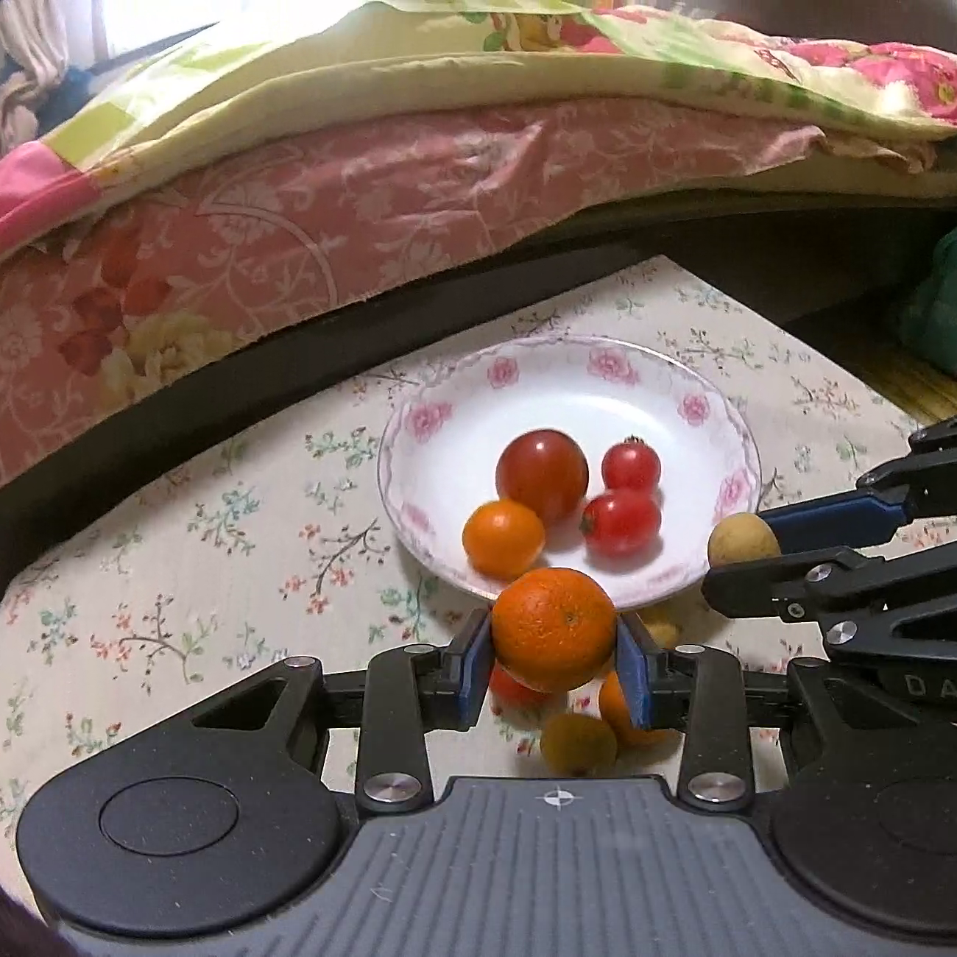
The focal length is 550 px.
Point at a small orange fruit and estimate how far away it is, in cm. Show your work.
Pixel: (503, 538)
Edges: (465, 522), (537, 558)
Size in the image = √((537 − 465)² + (558 − 522)²) = 80 px
True size ≈ 3.3 cm
Distance from the camera = focal length × true size / size in the image = 550 × 3.3 / 80 = 22.7 cm
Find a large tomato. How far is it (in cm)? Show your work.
Pixel: (542, 475)
Edges: (505, 448), (583, 498)
Size in the image = √((583 − 505)² + (498 − 448)²) = 93 px
True size ≈ 4.1 cm
Distance from the camera = focal length × true size / size in the image = 550 × 4.1 / 93 = 24.2 cm
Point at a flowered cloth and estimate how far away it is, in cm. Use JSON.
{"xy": [192, 560], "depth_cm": 24.3}
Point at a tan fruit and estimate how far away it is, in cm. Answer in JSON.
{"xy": [578, 744], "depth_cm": 17.7}
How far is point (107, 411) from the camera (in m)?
0.239
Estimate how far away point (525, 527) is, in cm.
22.4
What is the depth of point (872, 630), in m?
0.097
